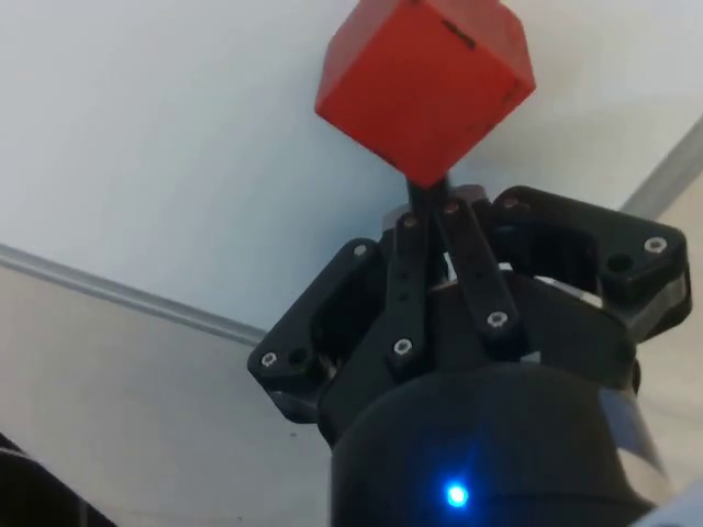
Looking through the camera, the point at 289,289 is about 36.0 centimeters away.
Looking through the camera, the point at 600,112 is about 27.1 centimeters away.
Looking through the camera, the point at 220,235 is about 33.5 centimeters away.
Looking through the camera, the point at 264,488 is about 53.7 centimeters away.
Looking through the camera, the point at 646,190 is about 29.8 centimeters away.
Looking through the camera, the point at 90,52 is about 27.2 centimeters away.
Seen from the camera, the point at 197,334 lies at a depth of 40.3 centimeters.
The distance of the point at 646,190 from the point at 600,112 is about 4.9 centimeters.
